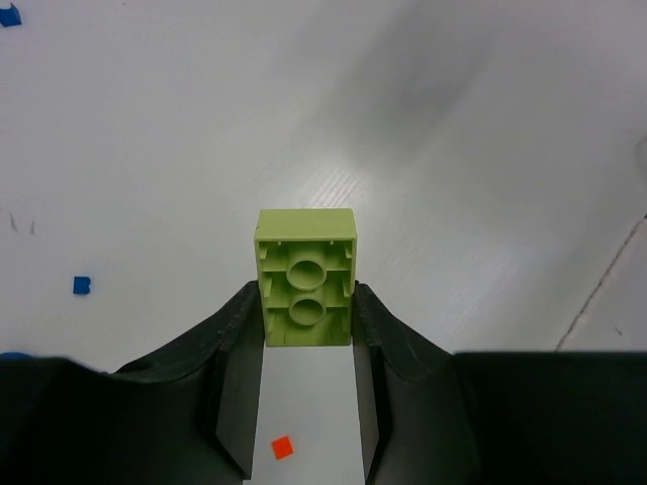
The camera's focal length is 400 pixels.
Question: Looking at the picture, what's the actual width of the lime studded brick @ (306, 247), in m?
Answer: around 0.031 meters

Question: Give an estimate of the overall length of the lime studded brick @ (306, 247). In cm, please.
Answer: around 4.8 centimeters

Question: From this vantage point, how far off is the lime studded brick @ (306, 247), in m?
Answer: around 0.128 meters

